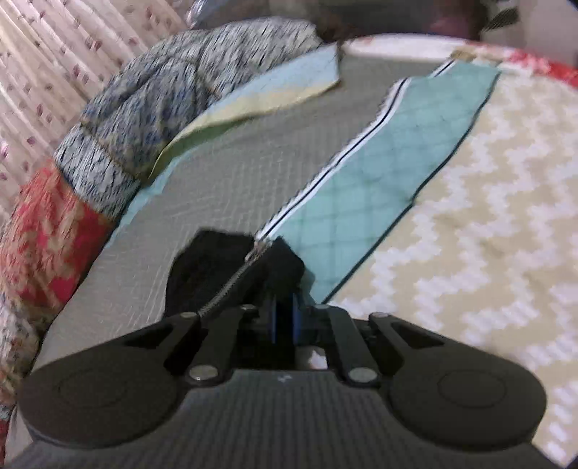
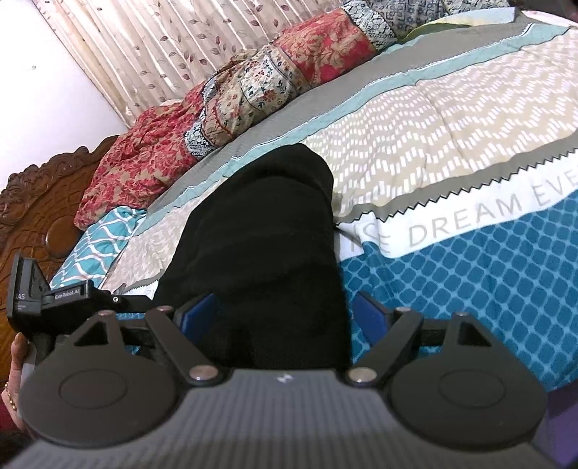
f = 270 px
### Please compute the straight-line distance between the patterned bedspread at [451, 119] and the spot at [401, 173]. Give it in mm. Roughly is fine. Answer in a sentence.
The vector from the patterned bedspread at [451, 119] to the spot at [401, 173] has a length of 104 millimeters.

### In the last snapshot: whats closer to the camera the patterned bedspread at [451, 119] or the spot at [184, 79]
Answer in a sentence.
When the patterned bedspread at [451, 119] and the spot at [184, 79] are compared by distance to the camera, the closer is the patterned bedspread at [451, 119].

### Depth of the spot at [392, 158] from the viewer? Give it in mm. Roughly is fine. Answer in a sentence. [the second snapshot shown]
Along the camera's viewing axis, the spot at [392, 158] is 254 millimeters out.

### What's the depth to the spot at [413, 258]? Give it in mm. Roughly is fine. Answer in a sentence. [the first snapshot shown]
The spot at [413, 258] appears at a camera distance of 146 millimeters.

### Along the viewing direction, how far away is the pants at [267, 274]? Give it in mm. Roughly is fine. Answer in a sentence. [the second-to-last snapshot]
From where the picture was taken, the pants at [267, 274] are about 137 millimeters away.

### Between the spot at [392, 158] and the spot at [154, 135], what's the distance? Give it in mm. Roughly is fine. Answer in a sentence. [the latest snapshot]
Going straight from the spot at [392, 158] to the spot at [154, 135] covers 1162 millimeters.

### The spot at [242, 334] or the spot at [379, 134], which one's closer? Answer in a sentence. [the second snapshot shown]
The nearer to the camera, of the spot at [379, 134] and the spot at [242, 334], is the spot at [242, 334].

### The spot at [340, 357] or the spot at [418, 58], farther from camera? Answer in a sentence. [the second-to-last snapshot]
When the spot at [340, 357] and the spot at [418, 58] are compared by camera distance, the farther is the spot at [418, 58].

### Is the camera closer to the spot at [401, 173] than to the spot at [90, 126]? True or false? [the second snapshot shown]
True.

